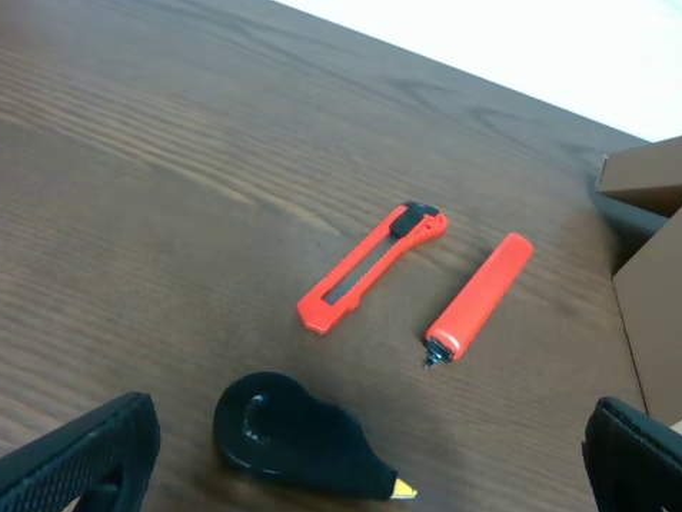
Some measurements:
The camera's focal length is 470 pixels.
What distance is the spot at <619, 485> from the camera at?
80 mm
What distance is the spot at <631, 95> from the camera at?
537 mm
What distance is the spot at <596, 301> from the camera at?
337 mm
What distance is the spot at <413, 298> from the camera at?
298 mm
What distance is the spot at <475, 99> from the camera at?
515 mm
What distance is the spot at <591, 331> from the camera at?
314 mm
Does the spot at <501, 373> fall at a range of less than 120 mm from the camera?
No
